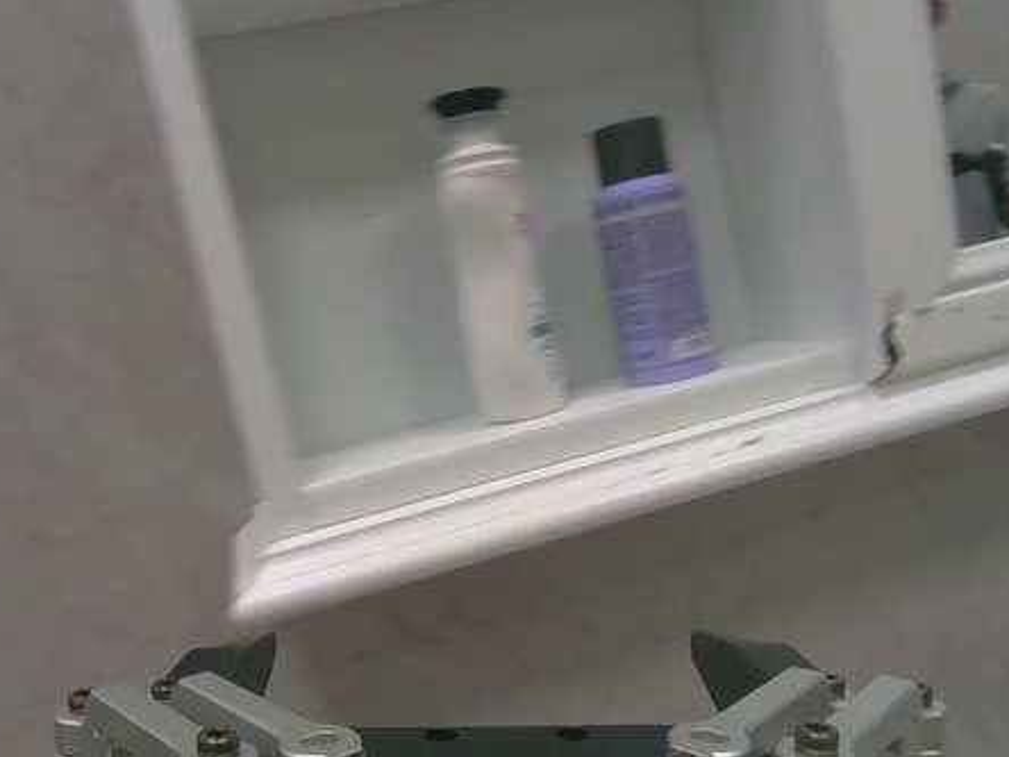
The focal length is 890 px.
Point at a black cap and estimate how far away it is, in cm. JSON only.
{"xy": [630, 146], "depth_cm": 39.2}
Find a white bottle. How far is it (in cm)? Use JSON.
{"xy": [514, 362], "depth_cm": 38.2}
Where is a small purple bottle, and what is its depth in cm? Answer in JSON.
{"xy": [655, 289], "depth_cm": 39.5}
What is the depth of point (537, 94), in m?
0.430
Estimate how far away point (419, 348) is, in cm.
43.2
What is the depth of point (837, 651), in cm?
51.0
